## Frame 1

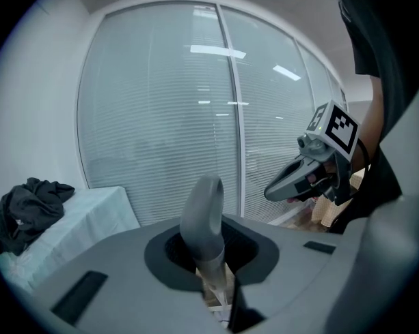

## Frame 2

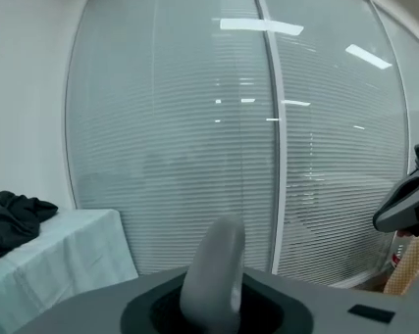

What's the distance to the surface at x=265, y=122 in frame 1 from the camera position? Roughly 67.8 centimetres
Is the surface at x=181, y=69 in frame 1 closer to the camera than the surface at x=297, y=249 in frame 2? Yes
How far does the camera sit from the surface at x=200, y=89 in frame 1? Roughly 53.1 centimetres
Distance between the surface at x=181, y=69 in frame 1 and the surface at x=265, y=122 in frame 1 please Roughly 67.8 centimetres
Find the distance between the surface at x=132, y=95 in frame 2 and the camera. Roughly 63.4 centimetres
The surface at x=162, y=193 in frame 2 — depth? Roughly 65.3 centimetres
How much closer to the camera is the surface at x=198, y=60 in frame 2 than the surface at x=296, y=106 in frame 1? 10.3 centimetres
